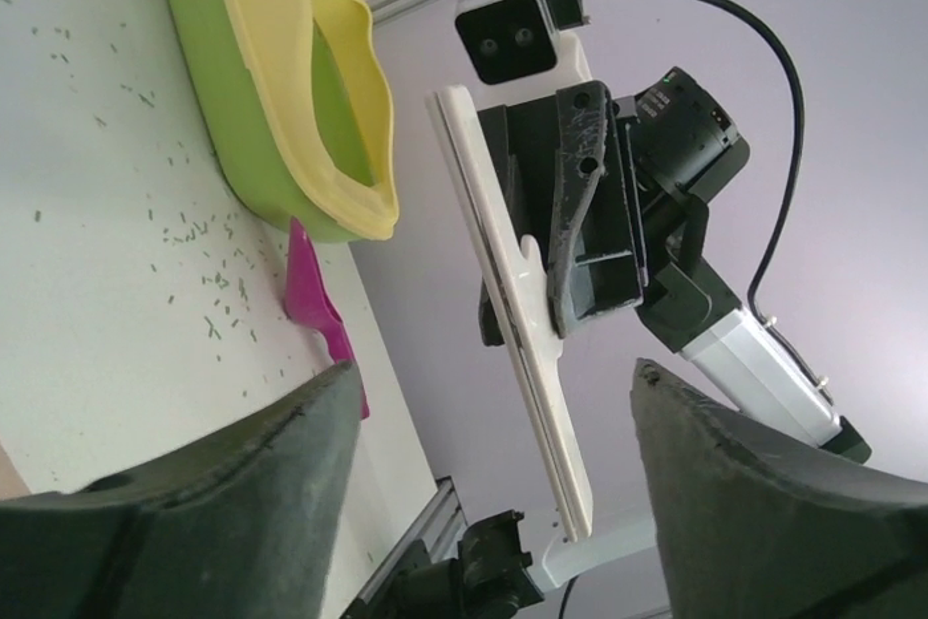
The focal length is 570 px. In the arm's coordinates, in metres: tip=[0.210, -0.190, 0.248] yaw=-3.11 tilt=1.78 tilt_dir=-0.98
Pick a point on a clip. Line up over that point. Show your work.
Clip: pixel (519, 314)
Going straight down, the gripper lands: left of the image
Gap right in the image ≈ -0.006 m, ignoring height (the point only appears right of the landing spot because of the viewpoint)
Gap up in the image ≈ 0.019 m
Image right, in the arm's axes = (cos(yaw), sin(yaw)) = (cos(-3.11), sin(-3.11)) = (-1.000, -0.032)
Image up, in the arm's axes = (-sin(yaw), cos(yaw)) = (0.032, -1.000)
Move = gap right · image right + gap up · image up = -0.006 · (-1.000, -0.032) + 0.019 · (0.032, -1.000) = (0.007, -0.019) m
New position = tip + move = (0.210, -0.190) + (0.007, -0.019) = (0.217, -0.209) m
Distance to move = √(0.007² + (-0.019)²) = 0.02025 m
Lined up before moving (within 0.02 m)? 0.02025 ≥ 0.02, so no
